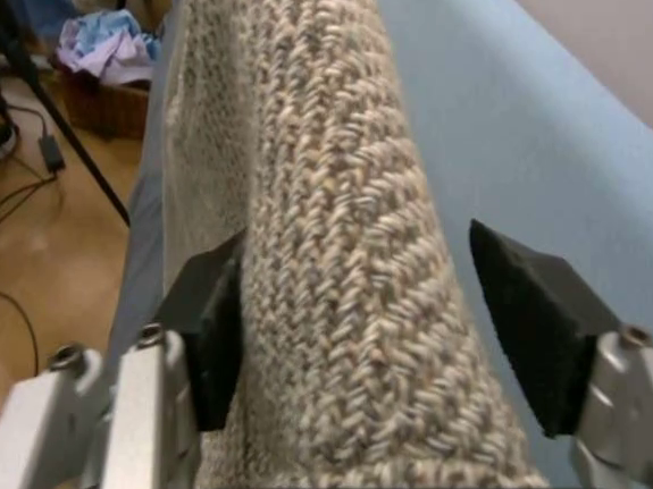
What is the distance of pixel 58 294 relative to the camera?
1.066m

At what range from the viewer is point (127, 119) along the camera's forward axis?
1.389 meters

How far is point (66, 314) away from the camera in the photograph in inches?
40.68

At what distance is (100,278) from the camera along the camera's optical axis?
43.45 inches

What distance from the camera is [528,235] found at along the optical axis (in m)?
0.548

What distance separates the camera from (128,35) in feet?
4.466

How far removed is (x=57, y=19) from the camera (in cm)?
152.7

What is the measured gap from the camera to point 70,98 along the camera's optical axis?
134.8 cm

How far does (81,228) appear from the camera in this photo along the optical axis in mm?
1196

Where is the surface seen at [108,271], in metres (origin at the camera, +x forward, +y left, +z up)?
(1.119, 0.659, -0.062)
